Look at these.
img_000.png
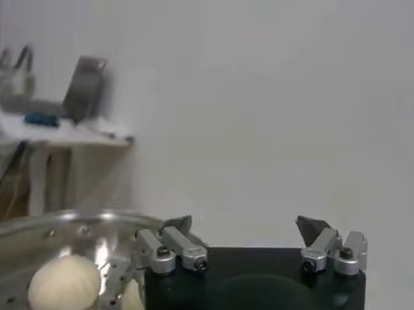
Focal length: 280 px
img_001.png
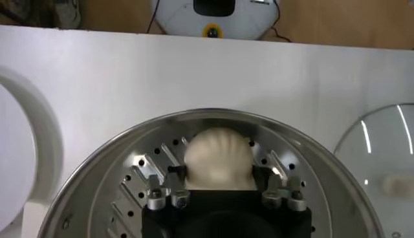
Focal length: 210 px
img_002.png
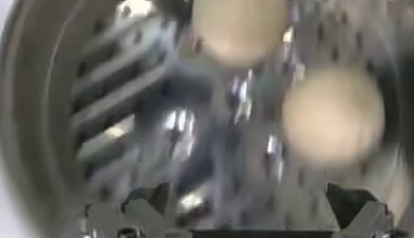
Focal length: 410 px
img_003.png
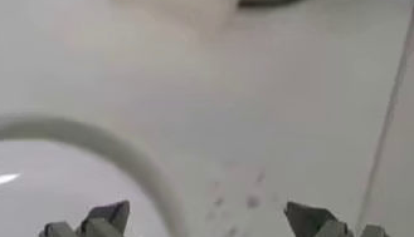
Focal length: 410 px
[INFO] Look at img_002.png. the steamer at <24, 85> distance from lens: 28cm
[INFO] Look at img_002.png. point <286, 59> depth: 33cm
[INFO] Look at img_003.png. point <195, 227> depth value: 48cm
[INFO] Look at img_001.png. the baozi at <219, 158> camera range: 22cm
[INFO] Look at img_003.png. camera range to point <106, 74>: 45cm
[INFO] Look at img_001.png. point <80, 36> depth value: 38cm
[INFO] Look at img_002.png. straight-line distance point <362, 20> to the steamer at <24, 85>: 26cm
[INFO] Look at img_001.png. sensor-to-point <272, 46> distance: 39cm
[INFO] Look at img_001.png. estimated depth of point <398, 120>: 39cm
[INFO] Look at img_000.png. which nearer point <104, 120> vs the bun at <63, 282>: the bun at <63, 282>
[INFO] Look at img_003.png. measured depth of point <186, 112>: 48cm
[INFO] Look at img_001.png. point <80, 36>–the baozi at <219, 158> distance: 35cm
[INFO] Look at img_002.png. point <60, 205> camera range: 28cm
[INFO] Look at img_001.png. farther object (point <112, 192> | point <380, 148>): point <380, 148>
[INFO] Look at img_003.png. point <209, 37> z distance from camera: 48cm
